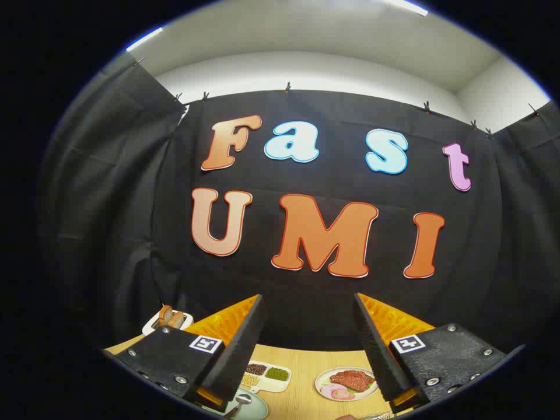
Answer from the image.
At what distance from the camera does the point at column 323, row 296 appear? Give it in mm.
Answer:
Around 666 millimeters.
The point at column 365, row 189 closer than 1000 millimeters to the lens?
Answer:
Yes.
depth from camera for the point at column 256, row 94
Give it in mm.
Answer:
Around 867 millimeters.
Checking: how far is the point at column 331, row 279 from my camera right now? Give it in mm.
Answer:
Around 667 millimeters.
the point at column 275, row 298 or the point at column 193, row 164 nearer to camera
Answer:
The point at column 275, row 298.
